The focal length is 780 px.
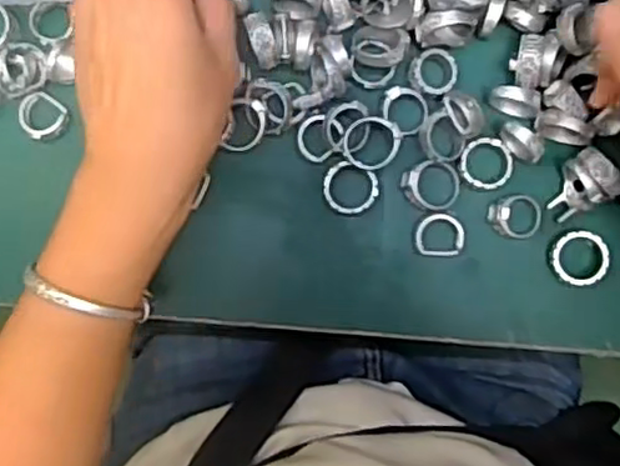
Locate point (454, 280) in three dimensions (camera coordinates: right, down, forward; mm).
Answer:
(73, 24, 392)

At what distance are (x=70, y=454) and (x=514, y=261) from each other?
0.229m

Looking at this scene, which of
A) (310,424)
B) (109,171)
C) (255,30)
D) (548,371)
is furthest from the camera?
(548,371)

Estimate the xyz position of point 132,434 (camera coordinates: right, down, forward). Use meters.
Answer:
(-0.119, 0.135, 0.522)

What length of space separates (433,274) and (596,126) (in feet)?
0.345

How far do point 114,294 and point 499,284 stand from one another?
0.621 feet

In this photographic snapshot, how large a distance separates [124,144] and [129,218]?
3.0cm

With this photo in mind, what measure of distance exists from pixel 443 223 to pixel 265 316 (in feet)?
0.334

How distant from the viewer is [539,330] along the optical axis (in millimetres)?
396

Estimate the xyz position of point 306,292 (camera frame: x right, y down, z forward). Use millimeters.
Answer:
(-2, 30, 397)

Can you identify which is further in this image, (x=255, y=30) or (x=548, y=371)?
(x=548, y=371)

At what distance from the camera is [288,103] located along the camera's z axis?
0.382 m

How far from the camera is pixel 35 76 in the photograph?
0.388 m

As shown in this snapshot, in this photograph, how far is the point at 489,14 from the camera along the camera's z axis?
0.378 meters

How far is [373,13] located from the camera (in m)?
0.385

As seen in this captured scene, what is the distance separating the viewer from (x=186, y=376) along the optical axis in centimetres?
51.1

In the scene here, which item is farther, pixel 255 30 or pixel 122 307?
pixel 255 30

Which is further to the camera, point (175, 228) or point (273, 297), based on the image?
point (273, 297)

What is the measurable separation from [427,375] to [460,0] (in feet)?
0.794

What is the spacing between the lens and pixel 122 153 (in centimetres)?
31.2

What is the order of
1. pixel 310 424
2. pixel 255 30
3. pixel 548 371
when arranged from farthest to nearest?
pixel 548 371 > pixel 310 424 > pixel 255 30

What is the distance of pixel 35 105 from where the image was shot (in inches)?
15.48

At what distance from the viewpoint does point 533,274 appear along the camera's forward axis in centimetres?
39.3
